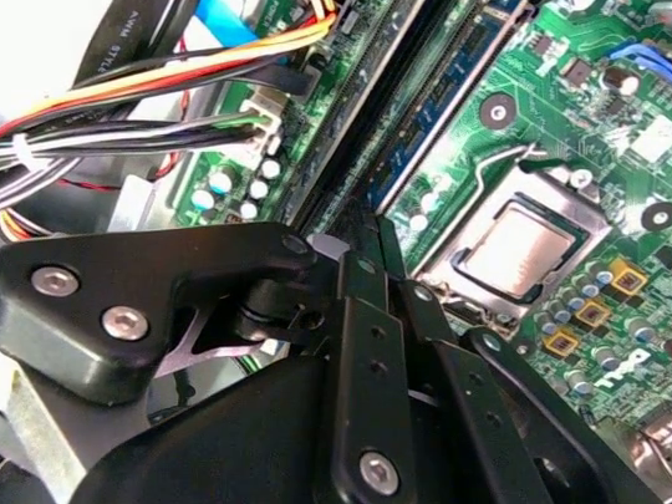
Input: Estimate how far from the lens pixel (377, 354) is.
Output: It's 88 millimeters away.
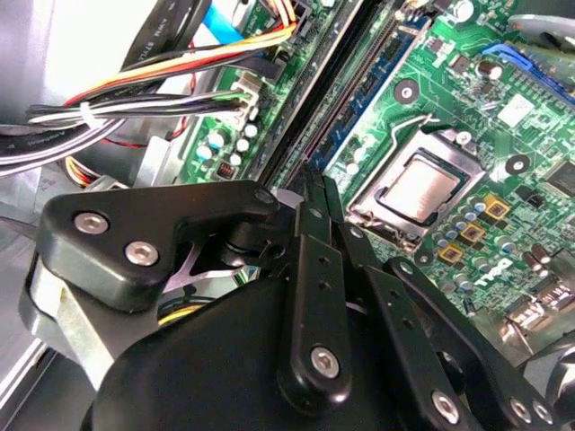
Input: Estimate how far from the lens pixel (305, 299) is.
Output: It's 78 millimeters away.
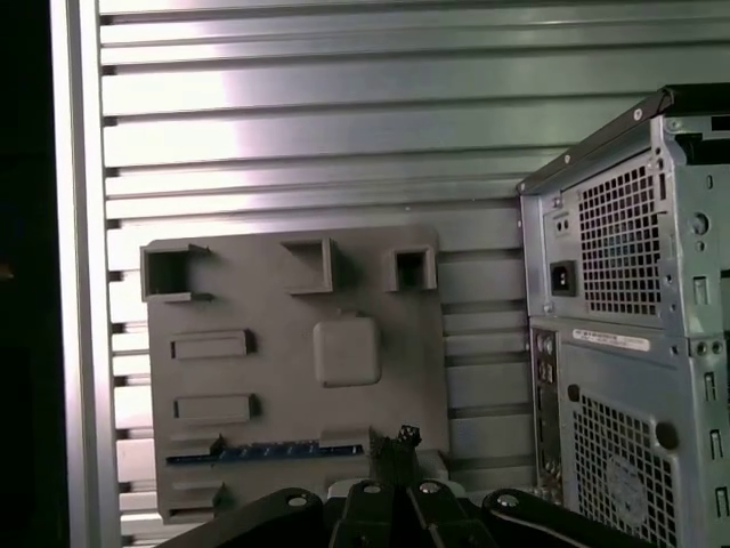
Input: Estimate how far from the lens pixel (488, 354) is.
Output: It's 347 millimeters away.
